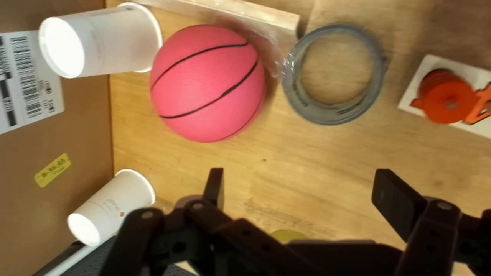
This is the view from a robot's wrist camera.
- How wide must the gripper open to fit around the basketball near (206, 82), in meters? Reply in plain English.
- The real-world width of the basketball near (206, 82) is close to 0.112m.
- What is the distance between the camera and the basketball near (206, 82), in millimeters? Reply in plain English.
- The basketball near (206, 82) sits 248mm from the camera.
